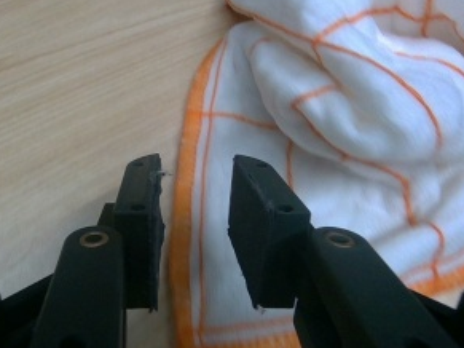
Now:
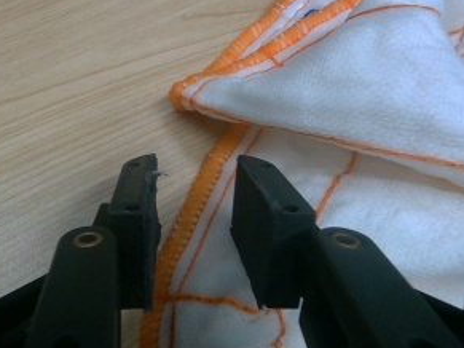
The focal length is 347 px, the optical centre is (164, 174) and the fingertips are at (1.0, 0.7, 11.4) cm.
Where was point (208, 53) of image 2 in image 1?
[199, 15]
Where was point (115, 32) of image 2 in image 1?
[125, 3]
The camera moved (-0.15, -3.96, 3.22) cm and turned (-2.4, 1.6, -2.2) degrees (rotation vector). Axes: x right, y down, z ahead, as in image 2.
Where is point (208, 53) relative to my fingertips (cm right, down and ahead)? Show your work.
Match in image 1: (199, 15)
Lens distortion: small
Without the rotation = (199, 15) rotated by (2.4, -1.6, 2.2) degrees = (196, -1)
Parallax in y = -1 − 53 = -54 px
Pixels from centre = -1 − 174 = -175 px
Depth = (focal length × move down − pixels from centre × move ahead) ÷ parallax = (347 × (-3.96) − (-175) × 3.22) ÷ (-54) = (-1374.12 − (-563.5)) ÷ (-54) = -810.62 ÷ (-54) = 15.0 cm
Right of the camera = (x − centre x) × depth ÷ focal length = (208 − 164) × 15.0 ÷ 347 = 1.9 cm
Down from the camera = (y − centre y) × depth ÷ focal length = (53 − 174) × 15.0 ÷ 347 = -5.2 cm
From the fingertips = (right, down, depth) − fingertips = (1.9, -5.2, 15.0) − (1.0, 0.7, 11.4) = (0.9, -5.9, 3.6) cm
Is that point where the fingertips would close? no
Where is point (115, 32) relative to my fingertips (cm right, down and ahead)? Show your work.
Match in image 1: (125, 3)
Lens distortion: small
Without the rotation = (125, 3) rotated by (2.4, -1.6, 2.2) degrees = (121, -18)
Parallax in y = -18 − 32 = -50 px
Pixels from centre = -18 − 174 = -192 px
Depth = (focal length × move down − pixels from centre × move ahead) ÷ parallax = (347 × (-3.96) − (-192) × 3.22) ÷ (-50) = (-1374.12 − (-618.24)) ÷ (-50) = -755.88 ÷ (-50) = 15.1 cm
Right of the camera = (x − centre x) × depth ÷ focal length = (115 − 164) × 15.1 ÷ 347 = -2.1 cm
Down from the camera = (y − centre y) × depth ÷ focal length = (32 − 174) × 15.1 ÷ 347 = -6.2 cm
From the fingertips = (right, down, depth) − fingertips = (-2.1, -6.2, 15.1) − (1.0, 0.7, 11.4) = (-3.1, -6.9, 3.7) cm
Is that point where the fingertips would close? no
